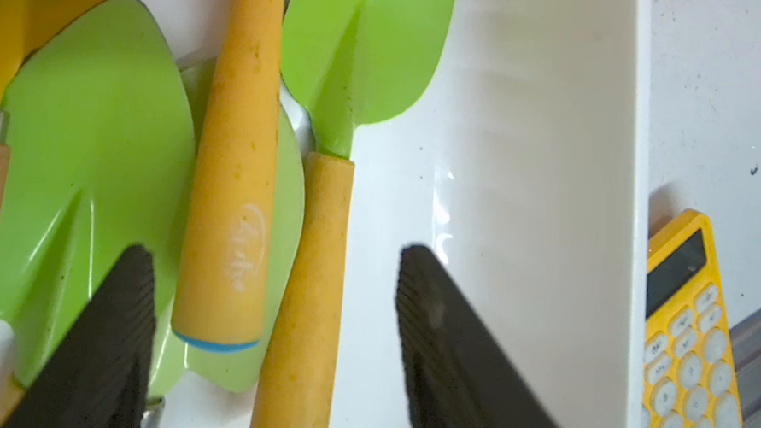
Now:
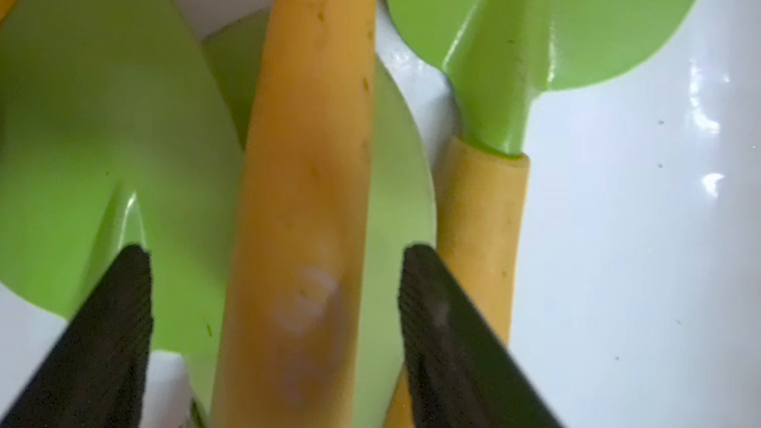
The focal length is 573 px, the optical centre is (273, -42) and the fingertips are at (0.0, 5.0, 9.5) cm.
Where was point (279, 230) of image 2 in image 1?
[230, 180]
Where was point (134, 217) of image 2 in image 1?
[90, 212]
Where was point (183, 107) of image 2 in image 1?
[154, 117]
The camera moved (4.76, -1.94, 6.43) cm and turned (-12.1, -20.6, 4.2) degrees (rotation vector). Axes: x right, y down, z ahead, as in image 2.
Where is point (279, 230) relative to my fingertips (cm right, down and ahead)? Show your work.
In image 1: (230, 180)
Lens distortion: small
Corrected for the turn = (230, 180) rotated by (12.1, 20.6, -4.2) degrees = (450, 50)
Disparity in y = 50 − 230 = -180 px
Pixels from centre = 50 − (-42) = 92 px
Depth = (focal length × move down − pixels from centre × move ahead) / disparity = (573 × (-1.94) − 92 × 6.43) / (-180) = (-1111.62 − 591.56) / (-180) = -1703.18 / (-180) = 9.5 cm
Right of the camera ≈ 0.1 cm
Down from the camera ≈ 4.2 cm
Offset = (right, down, depth) − fingertips = (0.1, 4.2, 9.5) − (0.0, 5.0, 9.5) = (0.1, -0.8, 0.0) cm
If I closed now, would that point be between the fingertips? yes
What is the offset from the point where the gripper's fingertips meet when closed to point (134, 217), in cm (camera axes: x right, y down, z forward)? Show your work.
In image 1: (90, 212)
Lens distortion: small
Corrected for the turn = (90, 212) rotated by (12.1, 20.6, -4.2) degrees = (320, 74)
Disparity in x = 320 − 134 = 186 px
Pixels from centre = 320 − 273 = 47 px
Depth = (focal length × move right − pixels from centre × move ahead) / disparity = (573 × 4.76 − 47 × 6.43) / 186 = (2727.48 − 302.21) / 186 = 2425.27 / 186 = 13.0 cm
Right of the camera ≈ -3.2 cm
Down from the camera ≈ 5.5 cm
Offset = (right, down, depth) − fingertips = (-3.2, 5.5, 13.0) − (0.0, 5.0, 9.5) = (-3.2, 0.5, 3.5) cm
If I closed now, would that point be between the fingertips? no
